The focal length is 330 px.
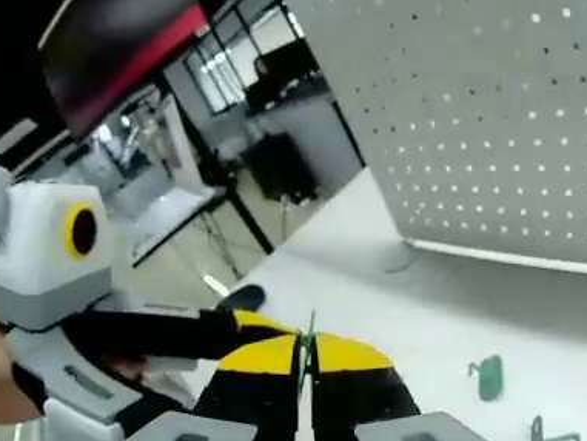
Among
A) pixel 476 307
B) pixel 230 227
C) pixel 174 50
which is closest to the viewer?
pixel 476 307

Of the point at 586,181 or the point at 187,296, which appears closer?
the point at 586,181

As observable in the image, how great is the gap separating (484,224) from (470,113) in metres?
0.133

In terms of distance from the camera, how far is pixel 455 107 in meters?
0.256

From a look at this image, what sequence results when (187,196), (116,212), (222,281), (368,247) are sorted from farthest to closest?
1. (116,212)
2. (222,281)
3. (187,196)
4. (368,247)

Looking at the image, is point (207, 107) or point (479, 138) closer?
point (479, 138)

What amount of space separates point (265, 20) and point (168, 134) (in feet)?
14.352

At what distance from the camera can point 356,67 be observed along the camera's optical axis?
0.307m

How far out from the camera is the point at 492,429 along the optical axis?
0.627 ft

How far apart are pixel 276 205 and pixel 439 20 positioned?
2780 millimetres

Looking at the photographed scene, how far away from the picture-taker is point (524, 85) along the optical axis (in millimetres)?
193

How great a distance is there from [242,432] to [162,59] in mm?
693

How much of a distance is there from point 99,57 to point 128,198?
13.432 ft

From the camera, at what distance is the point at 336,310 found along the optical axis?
1.359 feet

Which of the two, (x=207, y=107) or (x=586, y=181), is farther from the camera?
(x=207, y=107)

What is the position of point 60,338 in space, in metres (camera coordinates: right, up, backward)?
(-0.101, -0.055, -0.110)

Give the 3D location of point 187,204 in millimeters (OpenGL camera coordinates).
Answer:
(-267, 37, -791)

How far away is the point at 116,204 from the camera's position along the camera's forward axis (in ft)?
13.875

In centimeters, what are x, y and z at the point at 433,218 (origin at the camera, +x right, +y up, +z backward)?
(17.0, 0.0, -37.3)

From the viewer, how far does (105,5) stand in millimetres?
529

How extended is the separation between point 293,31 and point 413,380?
475.1 centimetres

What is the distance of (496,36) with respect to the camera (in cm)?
18.3

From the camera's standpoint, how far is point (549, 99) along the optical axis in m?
0.183
